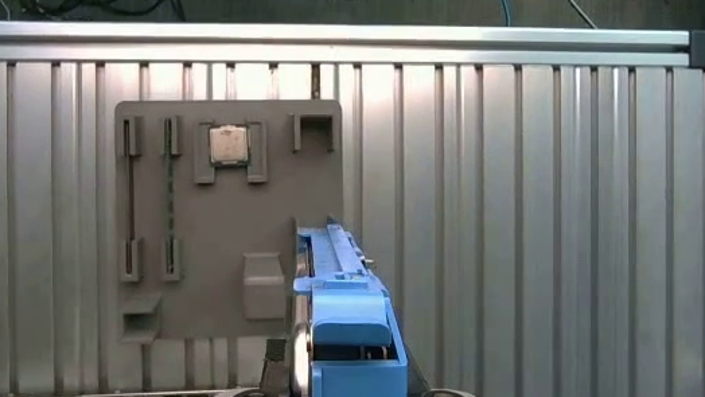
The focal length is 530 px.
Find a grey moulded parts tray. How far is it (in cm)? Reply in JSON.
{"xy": [219, 179], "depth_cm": 48.6}
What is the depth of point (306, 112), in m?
0.490
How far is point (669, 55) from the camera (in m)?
0.532
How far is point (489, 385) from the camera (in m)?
0.517
